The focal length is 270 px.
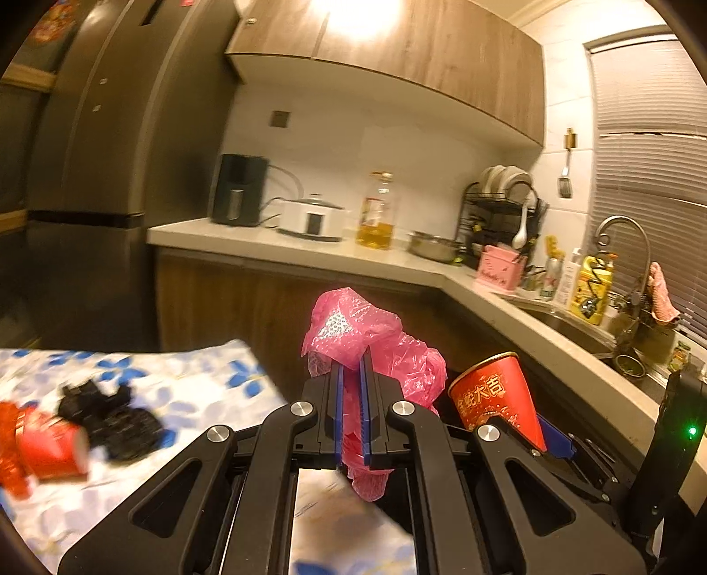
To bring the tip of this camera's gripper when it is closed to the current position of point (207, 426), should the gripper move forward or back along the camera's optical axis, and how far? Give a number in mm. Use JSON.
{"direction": "forward", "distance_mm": 163}

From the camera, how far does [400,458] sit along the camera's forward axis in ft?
0.21

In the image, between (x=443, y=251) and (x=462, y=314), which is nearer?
(x=462, y=314)

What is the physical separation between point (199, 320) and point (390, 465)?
2.987ft

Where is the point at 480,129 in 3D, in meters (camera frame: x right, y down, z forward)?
(0.666, -0.822, 1.114)

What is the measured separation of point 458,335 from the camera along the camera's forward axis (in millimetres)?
764

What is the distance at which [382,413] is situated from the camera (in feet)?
0.26

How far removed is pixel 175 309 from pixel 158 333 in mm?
141

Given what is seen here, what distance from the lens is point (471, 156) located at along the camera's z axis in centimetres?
131.0

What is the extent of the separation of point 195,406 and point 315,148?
1.23 meters

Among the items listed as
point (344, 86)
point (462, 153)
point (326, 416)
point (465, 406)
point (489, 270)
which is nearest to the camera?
point (326, 416)

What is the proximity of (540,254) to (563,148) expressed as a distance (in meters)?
0.54

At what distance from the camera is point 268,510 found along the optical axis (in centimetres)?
4.1

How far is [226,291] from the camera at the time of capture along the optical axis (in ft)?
2.62

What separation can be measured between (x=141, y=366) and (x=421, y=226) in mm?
1359

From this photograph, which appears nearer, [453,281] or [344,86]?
[453,281]

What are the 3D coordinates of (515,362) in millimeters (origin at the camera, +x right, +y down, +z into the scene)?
(124, 56, 176)

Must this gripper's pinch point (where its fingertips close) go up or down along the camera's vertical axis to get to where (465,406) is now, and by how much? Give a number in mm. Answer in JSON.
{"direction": "down", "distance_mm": 55}

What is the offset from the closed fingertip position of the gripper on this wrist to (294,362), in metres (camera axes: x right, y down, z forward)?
(-0.194, 0.214, 0.774)

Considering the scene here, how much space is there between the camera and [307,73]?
2.983 ft

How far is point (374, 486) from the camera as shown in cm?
13.0

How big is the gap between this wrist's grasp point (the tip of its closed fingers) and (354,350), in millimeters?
17

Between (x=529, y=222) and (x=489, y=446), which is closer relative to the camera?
(x=489, y=446)

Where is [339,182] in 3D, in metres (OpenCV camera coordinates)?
(-0.060, -0.523, 1.267)

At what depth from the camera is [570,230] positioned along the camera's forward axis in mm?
866

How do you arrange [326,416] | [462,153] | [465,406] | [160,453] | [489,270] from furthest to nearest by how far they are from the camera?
[462,153] > [489,270] > [160,453] > [465,406] > [326,416]

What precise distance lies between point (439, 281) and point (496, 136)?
3.129ft
